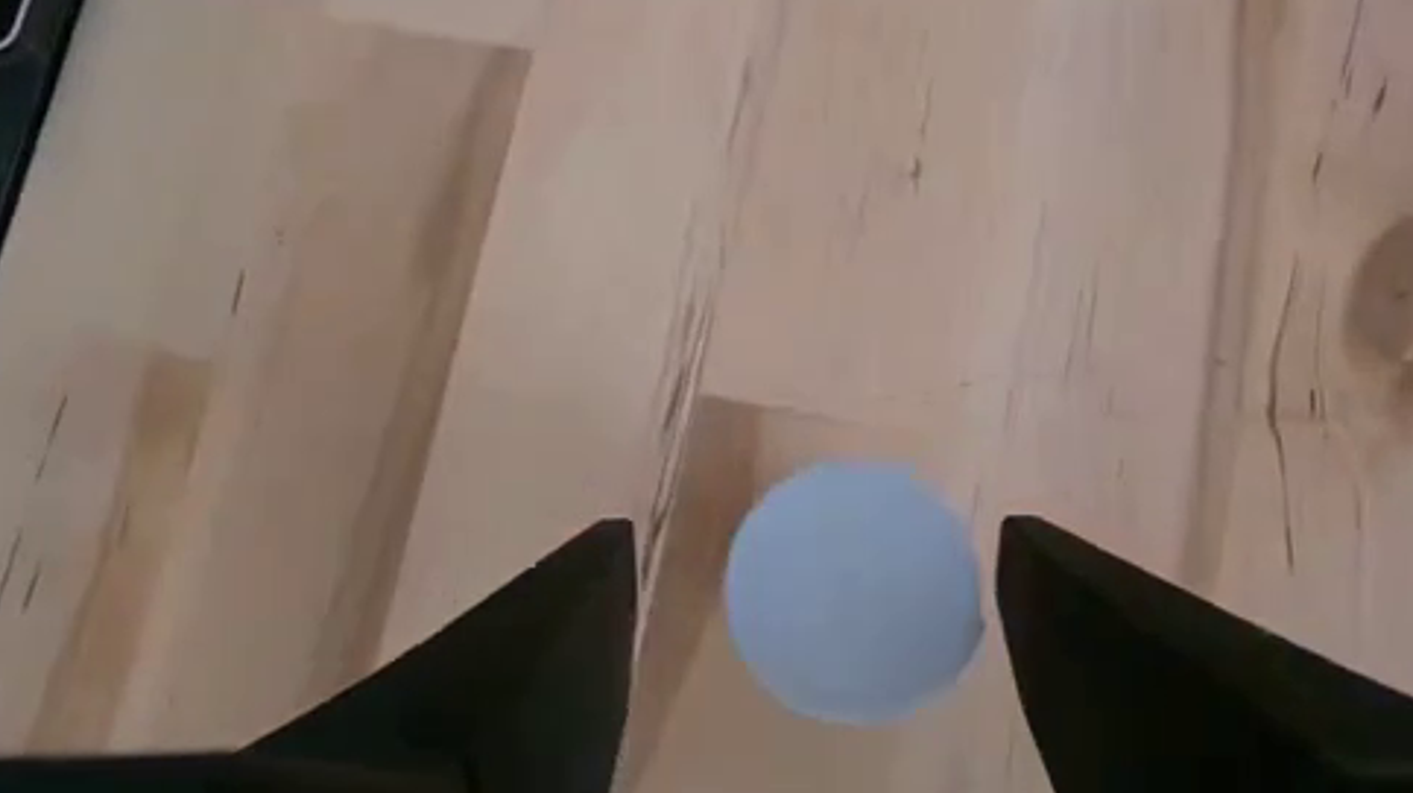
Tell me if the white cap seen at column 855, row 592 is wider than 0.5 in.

yes

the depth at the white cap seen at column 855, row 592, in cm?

9.1 cm

